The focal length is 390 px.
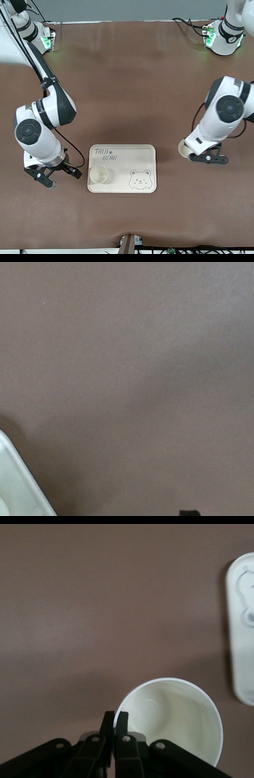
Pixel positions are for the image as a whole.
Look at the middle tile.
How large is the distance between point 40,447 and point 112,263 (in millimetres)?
147

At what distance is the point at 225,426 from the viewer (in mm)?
282

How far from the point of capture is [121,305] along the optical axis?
0.28 metres

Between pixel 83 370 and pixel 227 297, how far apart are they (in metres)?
0.12

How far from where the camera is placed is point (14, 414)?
28.5 cm

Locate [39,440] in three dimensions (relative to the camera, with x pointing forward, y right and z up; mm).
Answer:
(286, -66, -38)

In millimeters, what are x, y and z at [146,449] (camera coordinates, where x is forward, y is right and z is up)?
(285, 14, -44)

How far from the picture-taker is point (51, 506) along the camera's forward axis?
11.17 inches

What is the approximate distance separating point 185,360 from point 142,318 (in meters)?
0.04

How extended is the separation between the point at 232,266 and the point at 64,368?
14.0 cm

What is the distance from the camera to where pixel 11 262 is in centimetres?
27.7

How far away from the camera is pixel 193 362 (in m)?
0.28

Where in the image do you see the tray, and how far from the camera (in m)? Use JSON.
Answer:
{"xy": [4, 459], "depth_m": 0.282}

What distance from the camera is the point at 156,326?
279 millimetres

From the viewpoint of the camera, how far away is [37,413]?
285 mm
